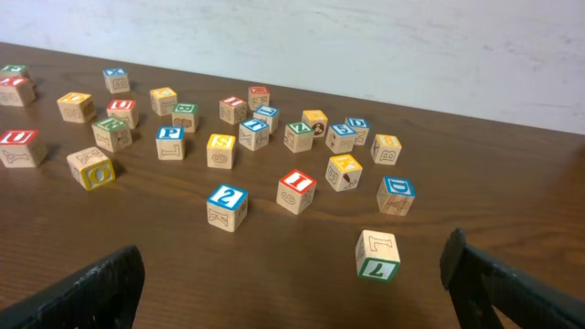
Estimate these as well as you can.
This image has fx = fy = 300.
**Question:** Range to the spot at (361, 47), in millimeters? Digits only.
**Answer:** 540

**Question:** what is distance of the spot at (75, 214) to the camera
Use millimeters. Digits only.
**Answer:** 281

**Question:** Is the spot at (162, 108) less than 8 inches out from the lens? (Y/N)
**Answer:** N

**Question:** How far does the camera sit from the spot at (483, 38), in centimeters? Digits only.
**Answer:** 51.0

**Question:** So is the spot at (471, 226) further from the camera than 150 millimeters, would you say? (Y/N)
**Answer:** Y

